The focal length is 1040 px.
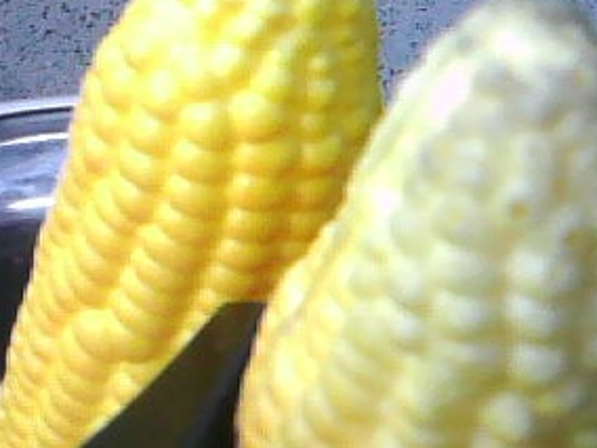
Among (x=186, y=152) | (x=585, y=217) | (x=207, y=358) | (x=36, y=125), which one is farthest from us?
(x=36, y=125)

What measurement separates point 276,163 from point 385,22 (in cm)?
24.7

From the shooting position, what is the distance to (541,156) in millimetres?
71

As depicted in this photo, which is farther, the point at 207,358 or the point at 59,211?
the point at 59,211

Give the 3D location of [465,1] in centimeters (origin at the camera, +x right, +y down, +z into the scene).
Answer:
(5.8, -7.7, 35.1)

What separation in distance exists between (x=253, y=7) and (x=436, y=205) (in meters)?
0.052

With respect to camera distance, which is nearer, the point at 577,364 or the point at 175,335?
the point at 577,364

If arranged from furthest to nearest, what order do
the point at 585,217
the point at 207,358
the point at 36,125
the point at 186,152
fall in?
1. the point at 36,125
2. the point at 186,152
3. the point at 207,358
4. the point at 585,217

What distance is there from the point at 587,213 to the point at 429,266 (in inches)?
0.47

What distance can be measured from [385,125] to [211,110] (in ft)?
0.141

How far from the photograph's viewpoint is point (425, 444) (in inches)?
3.11

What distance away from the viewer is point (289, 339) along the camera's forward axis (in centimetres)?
9.0

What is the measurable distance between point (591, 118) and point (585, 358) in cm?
1.8

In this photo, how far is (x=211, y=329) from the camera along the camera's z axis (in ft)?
0.364

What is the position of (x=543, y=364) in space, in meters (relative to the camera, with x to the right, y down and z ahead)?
(0.018, 0.010, 0.074)

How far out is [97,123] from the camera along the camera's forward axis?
0.133 metres

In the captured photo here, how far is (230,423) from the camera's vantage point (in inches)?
3.80

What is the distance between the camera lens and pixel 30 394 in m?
0.155

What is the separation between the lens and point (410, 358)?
0.078 meters

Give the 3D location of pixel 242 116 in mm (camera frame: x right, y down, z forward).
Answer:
(-6, -12, 122)

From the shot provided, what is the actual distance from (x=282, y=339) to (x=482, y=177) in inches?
1.10

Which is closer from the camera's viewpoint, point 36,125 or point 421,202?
point 421,202

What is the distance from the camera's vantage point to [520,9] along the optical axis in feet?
0.249
